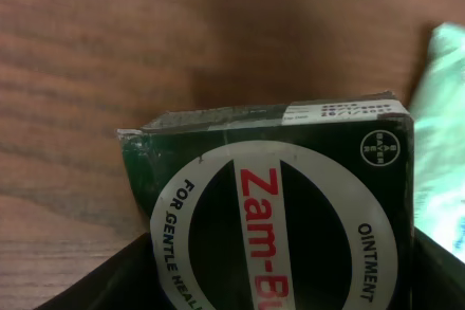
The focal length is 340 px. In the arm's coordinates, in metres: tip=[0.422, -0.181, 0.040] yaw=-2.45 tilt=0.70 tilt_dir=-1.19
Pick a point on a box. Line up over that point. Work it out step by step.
Box: pixel (273, 184)
Spot straight below the gripper: (273, 247)
Offset right in the picture ≈ -0.006 m
Offset up in the picture ≈ 0.016 m
Picture right, in the arm's axes = (cos(yaw), sin(yaw)) = (cos(-2.45), sin(-2.45)) = (-0.770, -0.638)
Picture up, in the arm's axes = (-sin(yaw), cos(yaw)) = (0.638, -0.770)
Move = offset right × picture right + offset up × picture up = -0.006 × (-0.770, -0.638) + 0.016 × (0.638, -0.770) = (0.015, -0.008) m
New position = tip + move = (0.422, -0.181) + (0.015, -0.008) = (0.437, -0.189) m
Length of the move = √(0.015² + (-0.008)²) = 0.017 m
Already lined up (within 0.02 m)? 0.017 < 0.02, so yes
